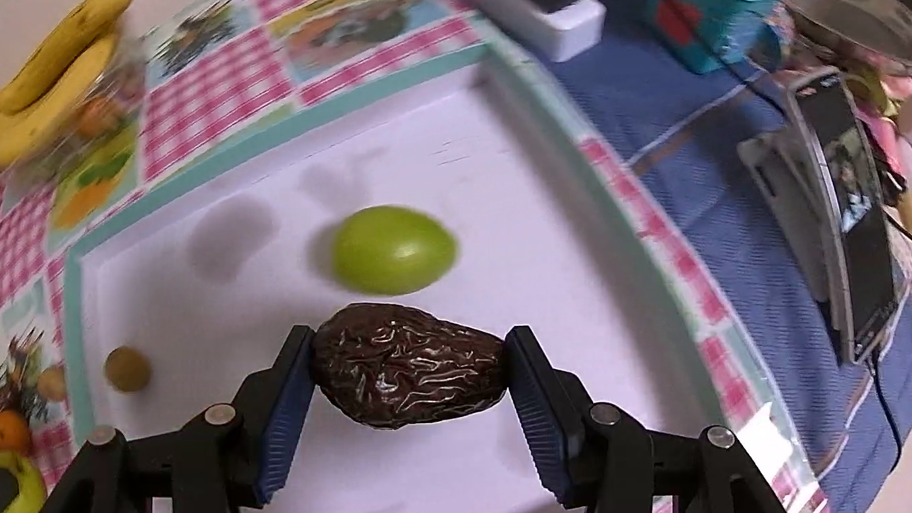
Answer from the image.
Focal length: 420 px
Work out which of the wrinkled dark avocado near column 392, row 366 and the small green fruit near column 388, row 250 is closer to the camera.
the wrinkled dark avocado
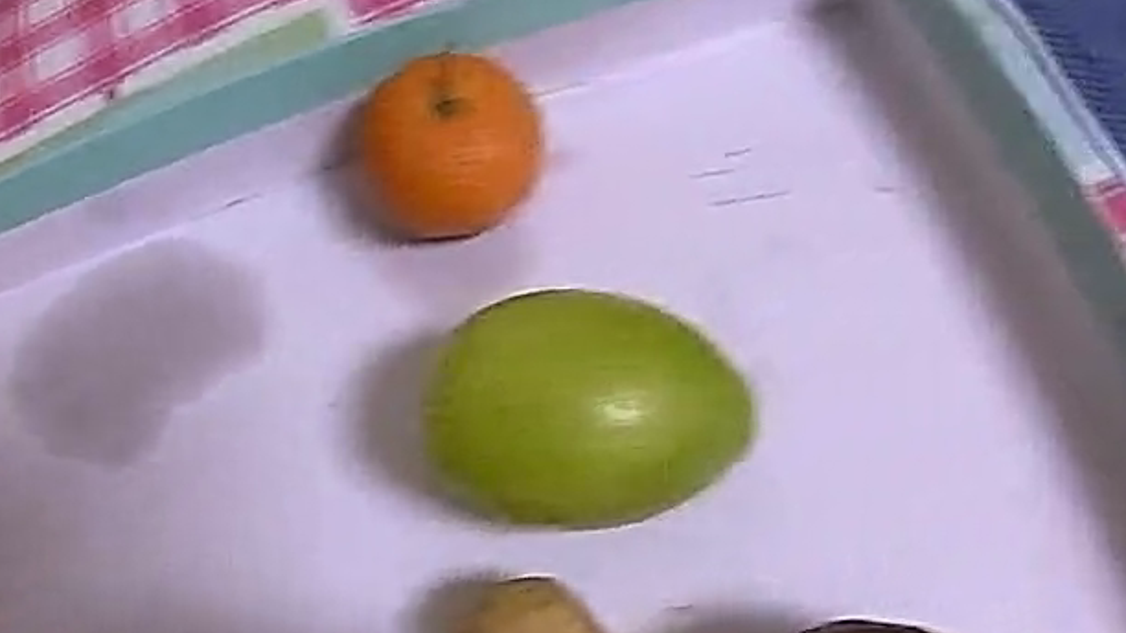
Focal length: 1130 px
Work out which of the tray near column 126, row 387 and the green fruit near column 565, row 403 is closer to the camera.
the green fruit
